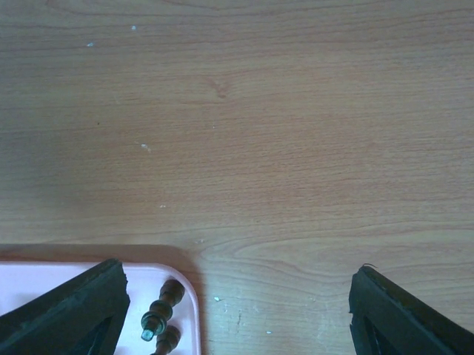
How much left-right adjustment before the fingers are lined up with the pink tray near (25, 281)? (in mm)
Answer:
That's 179 mm left.
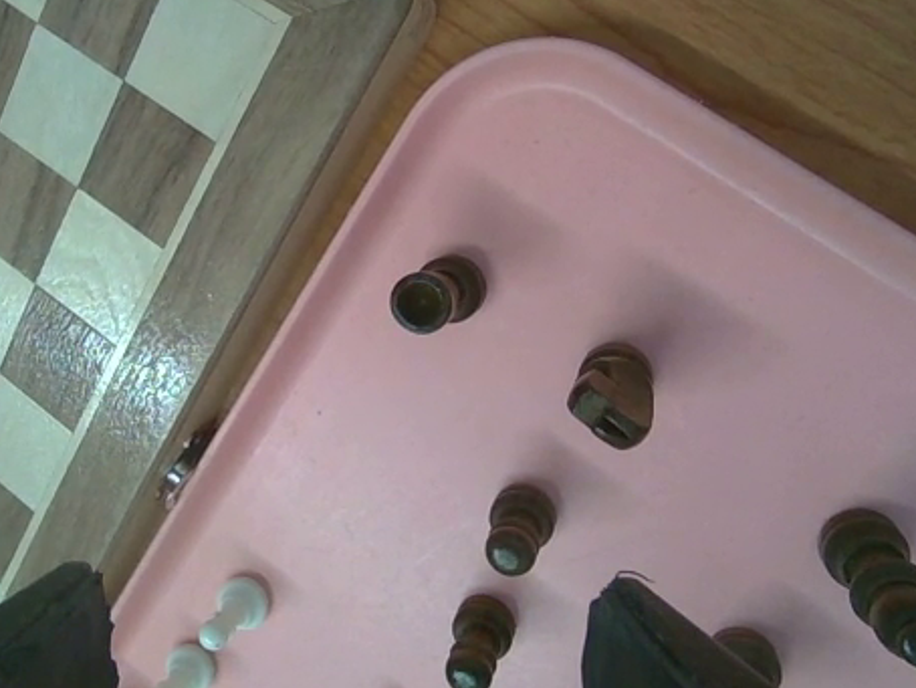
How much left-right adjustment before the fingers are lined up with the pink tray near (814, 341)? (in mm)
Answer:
That's 100 mm right.
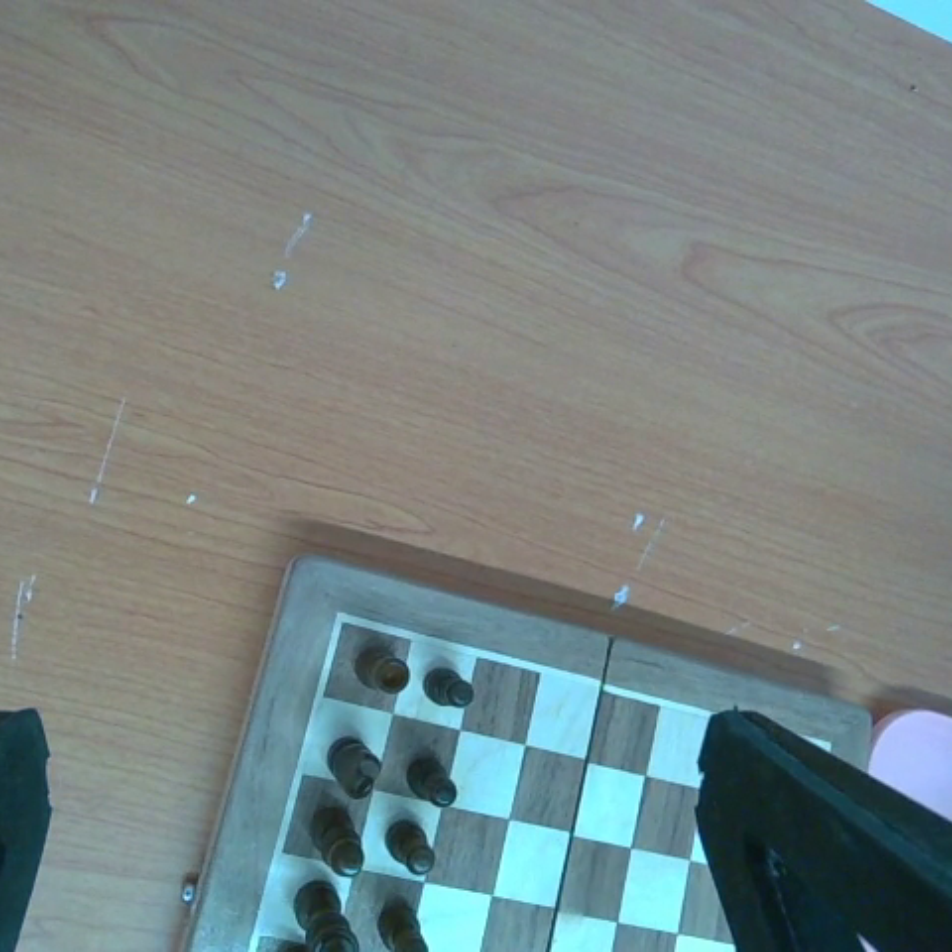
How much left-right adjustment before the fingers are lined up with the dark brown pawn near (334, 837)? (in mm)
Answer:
That's 15 mm left.
